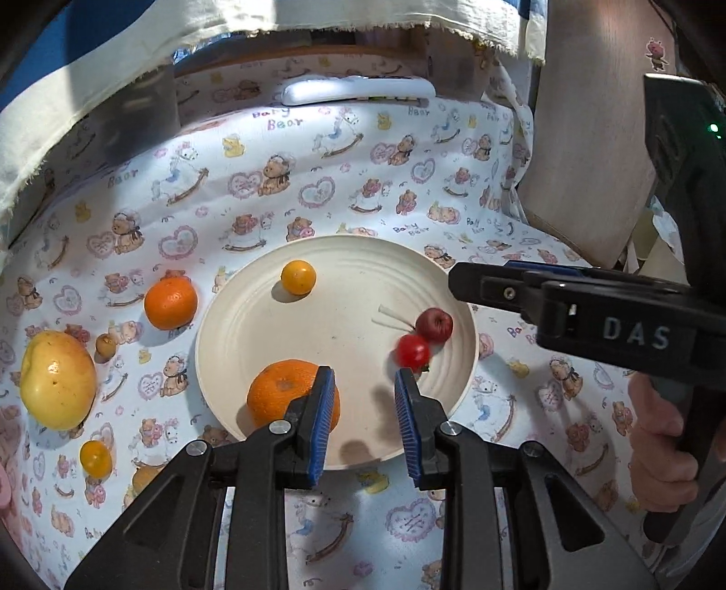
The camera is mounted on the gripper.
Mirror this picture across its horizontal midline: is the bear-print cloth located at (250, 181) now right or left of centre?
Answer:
left
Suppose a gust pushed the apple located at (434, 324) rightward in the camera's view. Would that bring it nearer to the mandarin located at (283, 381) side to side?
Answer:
no
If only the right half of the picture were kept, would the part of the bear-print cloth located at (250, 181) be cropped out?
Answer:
yes
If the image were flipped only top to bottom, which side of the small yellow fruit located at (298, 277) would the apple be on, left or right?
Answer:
right
